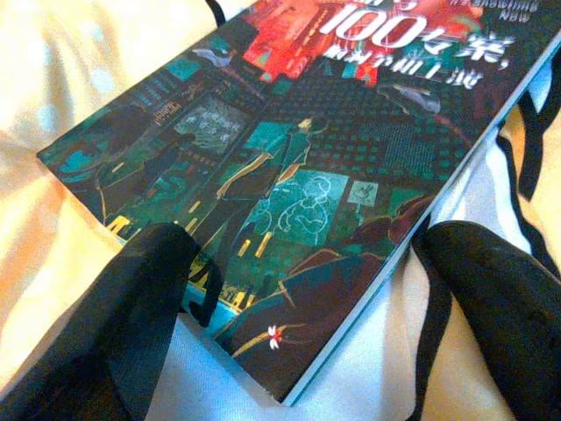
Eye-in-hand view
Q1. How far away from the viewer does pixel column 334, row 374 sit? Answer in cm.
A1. Pixel column 334, row 374 appears at a camera distance of 8.7 centimetres.

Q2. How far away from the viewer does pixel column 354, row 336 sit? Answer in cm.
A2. In this image, the depth of pixel column 354, row 336 is roughly 9.1 centimetres.

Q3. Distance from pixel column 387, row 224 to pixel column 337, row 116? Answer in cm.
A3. The Euclidean distance from pixel column 337, row 116 to pixel column 387, row 224 measures 4.6 centimetres.

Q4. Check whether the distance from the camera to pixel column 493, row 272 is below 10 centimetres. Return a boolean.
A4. true

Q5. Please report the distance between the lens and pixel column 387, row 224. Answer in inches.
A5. Looking through the camera, pixel column 387, row 224 is about 3.6 inches away.

